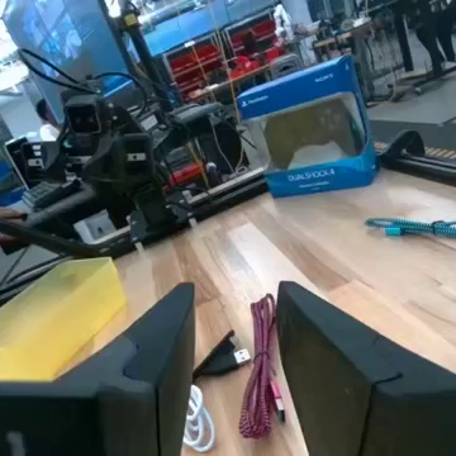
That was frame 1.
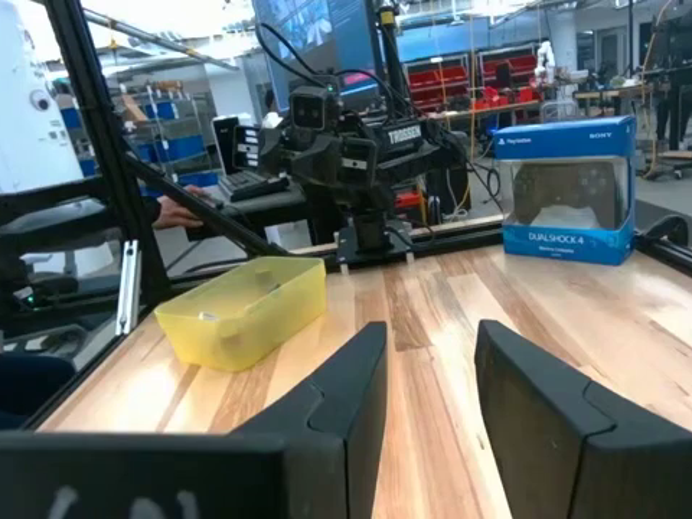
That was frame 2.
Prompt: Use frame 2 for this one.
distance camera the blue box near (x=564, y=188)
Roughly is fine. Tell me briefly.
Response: About 63 centimeters.

